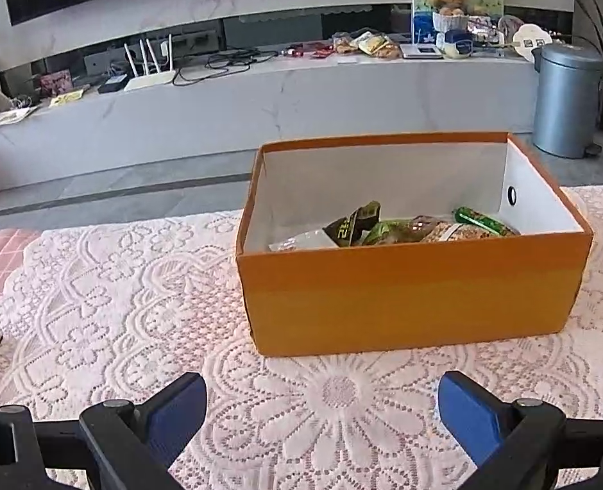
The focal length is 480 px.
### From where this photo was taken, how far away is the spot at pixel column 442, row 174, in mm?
541mm

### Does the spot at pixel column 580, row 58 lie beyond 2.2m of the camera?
No

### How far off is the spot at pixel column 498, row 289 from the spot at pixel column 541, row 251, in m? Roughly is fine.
0.05m

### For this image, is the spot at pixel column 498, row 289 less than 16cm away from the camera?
No

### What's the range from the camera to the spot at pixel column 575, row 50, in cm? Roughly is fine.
141cm

